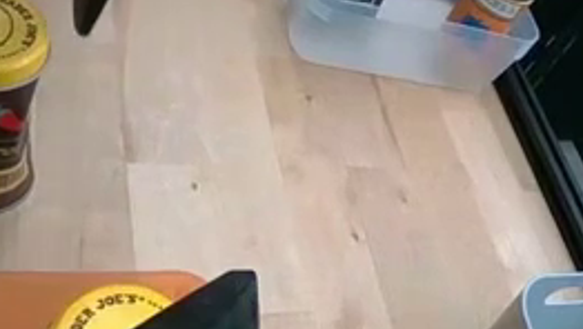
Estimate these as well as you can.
The depth of the surface at (314, 105) is 0.501 metres.
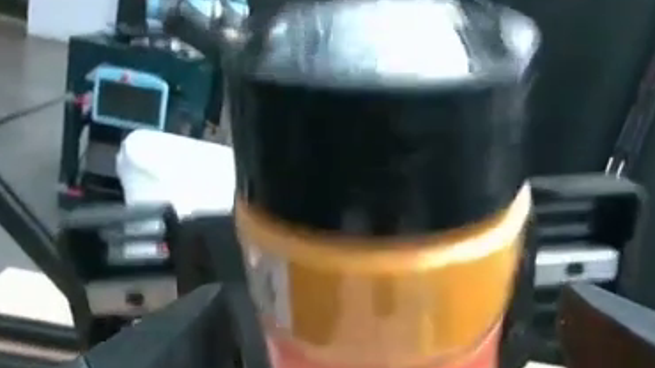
The depth of the surface at (108, 115) is 2.693 metres.
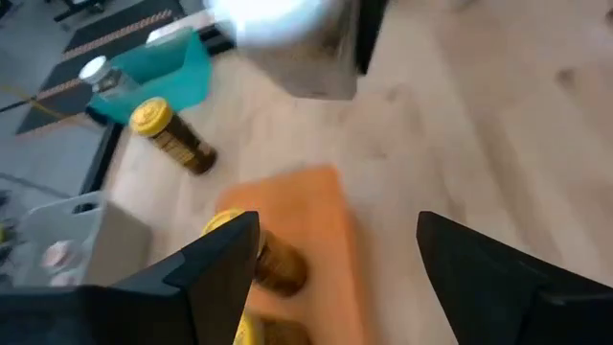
The depth of the surface at (308, 164) is 0.376 metres.
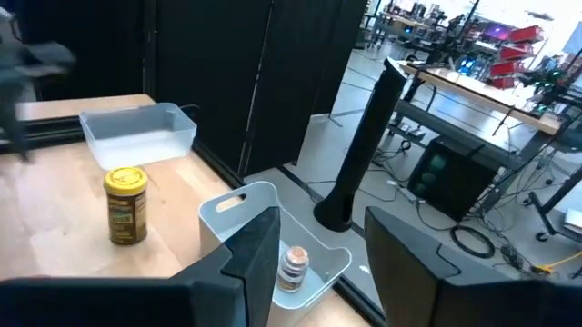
The depth of the surface at (416, 184) is 2.372 metres.
